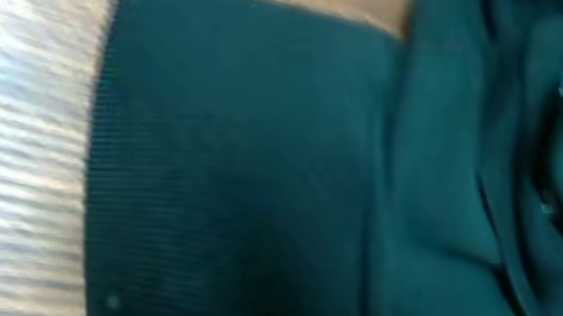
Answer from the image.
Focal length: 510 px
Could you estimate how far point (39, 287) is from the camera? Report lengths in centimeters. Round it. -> 10cm
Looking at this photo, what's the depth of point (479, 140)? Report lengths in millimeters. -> 143mm
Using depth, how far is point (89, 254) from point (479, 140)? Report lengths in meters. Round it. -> 0.11m
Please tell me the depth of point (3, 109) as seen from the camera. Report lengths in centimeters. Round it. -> 10cm
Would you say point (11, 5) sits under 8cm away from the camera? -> no
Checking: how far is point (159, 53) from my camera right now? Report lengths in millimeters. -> 117mm
